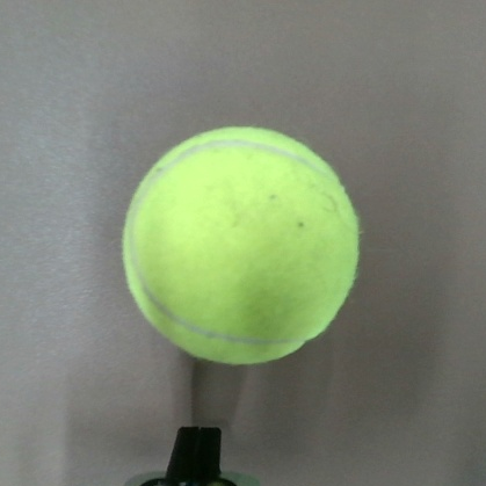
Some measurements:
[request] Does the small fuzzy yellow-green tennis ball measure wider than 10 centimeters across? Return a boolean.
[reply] False
